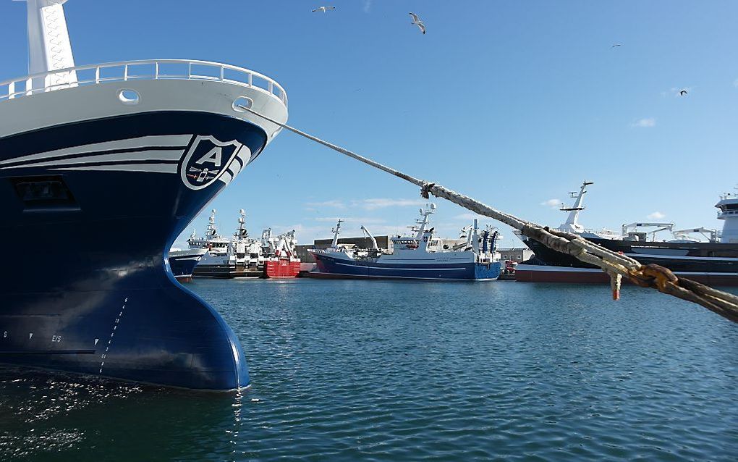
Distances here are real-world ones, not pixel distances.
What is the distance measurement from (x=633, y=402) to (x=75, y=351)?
14.1 metres

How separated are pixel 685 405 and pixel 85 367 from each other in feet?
49.1

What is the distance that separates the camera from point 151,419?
959 centimetres

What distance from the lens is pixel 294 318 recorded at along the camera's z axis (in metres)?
28.8

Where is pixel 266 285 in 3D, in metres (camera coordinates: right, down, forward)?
(-15.21, 8.12, 68.62)

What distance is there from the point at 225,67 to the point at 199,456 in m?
8.24

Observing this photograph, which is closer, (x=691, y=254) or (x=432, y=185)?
(x=432, y=185)

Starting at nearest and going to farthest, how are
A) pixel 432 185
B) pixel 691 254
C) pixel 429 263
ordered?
pixel 432 185 → pixel 691 254 → pixel 429 263

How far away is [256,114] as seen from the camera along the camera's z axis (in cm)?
1148

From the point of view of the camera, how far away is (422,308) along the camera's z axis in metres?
35.8

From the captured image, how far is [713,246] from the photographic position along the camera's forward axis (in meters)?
59.5

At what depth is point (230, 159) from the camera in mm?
11930

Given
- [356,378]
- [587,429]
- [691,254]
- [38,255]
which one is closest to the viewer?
[587,429]

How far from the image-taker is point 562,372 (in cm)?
1477

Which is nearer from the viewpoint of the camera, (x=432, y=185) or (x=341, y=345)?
(x=432, y=185)

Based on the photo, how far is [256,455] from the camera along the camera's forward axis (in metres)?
8.17

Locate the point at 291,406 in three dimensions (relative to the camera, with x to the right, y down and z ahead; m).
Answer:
(-1.84, 4.15, 10.92)

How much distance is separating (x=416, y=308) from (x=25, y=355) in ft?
87.3

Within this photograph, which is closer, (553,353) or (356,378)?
(356,378)

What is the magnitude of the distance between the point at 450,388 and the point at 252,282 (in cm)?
7030

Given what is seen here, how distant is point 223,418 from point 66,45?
13118mm

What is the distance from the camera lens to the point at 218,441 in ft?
28.8

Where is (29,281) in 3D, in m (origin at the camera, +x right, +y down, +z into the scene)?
(-8.74, 1.29, 11.88)
